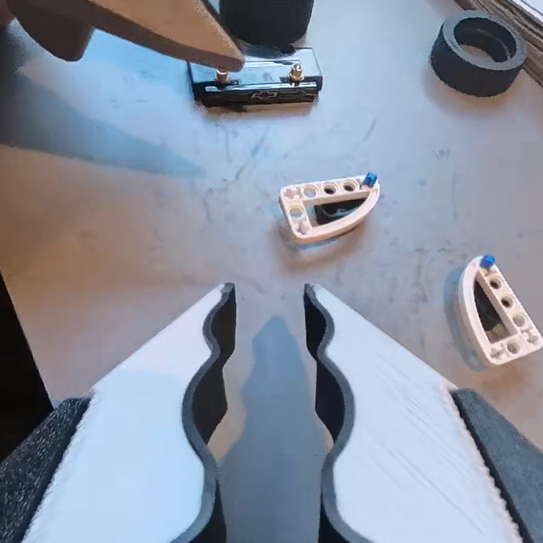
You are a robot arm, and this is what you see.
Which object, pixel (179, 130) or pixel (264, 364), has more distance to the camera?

pixel (179, 130)

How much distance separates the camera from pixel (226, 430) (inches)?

approx. 6.3 inches

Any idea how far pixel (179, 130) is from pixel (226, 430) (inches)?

approx. 5.0 inches

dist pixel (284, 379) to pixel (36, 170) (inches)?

approx. 4.9 inches

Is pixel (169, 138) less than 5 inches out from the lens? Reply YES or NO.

NO

